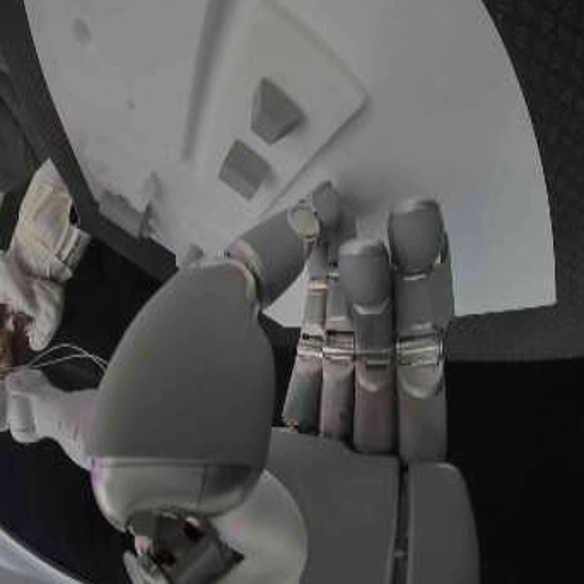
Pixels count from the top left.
Of the spot at x=313, y=166 and the board @ x=441, y=93, the more distant from the viewpoint is the spot at x=313, y=166.
The distance from the camera to the spot at x=455, y=93 is 0.06 meters.
The straight-line distance between the spot at x=171, y=204 and the spot at x=455, y=93 is 0.22 meters.
The distance from the camera to the spot at x=171, y=204 is 0.20 meters.
In terms of distance to the camera, between the spot at x=456, y=224 and the spot at x=453, y=378 the larger belongs to the spot at x=453, y=378.
The distance from the camera to the spot at x=461, y=209 comes out to 0.10 meters.
Along the camera's viewing axis, the spot at x=397, y=72 is 0.07 meters out.
